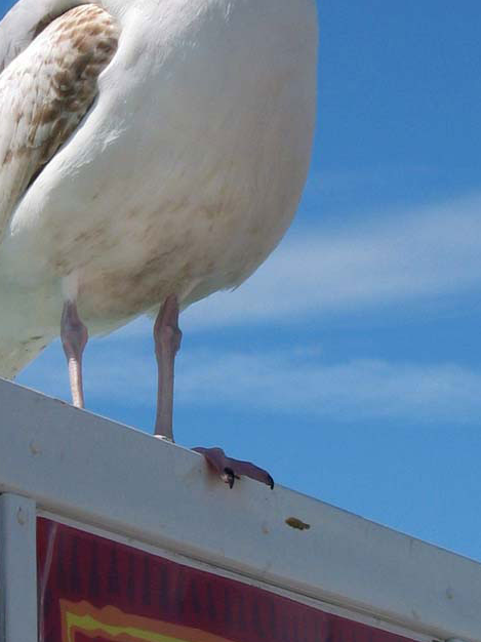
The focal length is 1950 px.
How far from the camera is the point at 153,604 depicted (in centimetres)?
323

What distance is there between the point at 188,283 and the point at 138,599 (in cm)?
196

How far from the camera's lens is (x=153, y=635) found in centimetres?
319

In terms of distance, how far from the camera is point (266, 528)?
363 centimetres

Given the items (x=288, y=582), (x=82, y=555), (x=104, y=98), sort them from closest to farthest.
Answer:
(x=82, y=555)
(x=288, y=582)
(x=104, y=98)

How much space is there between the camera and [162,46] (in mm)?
4609

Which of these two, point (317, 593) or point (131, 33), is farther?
point (131, 33)

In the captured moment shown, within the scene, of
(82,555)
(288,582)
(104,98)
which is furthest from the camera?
(104,98)

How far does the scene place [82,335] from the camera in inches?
195

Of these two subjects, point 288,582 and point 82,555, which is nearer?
point 82,555

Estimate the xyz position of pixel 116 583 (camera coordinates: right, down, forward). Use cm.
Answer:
(-20, 42, 315)

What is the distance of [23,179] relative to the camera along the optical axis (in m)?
4.90

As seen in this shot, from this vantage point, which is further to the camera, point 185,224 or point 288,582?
point 185,224

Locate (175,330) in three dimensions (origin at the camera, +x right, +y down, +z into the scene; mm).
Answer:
(-172, 26, 5190)

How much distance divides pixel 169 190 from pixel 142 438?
1.33m

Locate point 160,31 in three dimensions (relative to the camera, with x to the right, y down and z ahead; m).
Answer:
(-0.19, -0.69, 4.63)

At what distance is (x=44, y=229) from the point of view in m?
4.79

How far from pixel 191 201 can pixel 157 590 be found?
5.28ft

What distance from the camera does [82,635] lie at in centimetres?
301

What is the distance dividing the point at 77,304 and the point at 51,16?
753mm

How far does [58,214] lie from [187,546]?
5.08 ft

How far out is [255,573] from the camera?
357 centimetres

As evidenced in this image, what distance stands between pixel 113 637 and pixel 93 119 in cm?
188
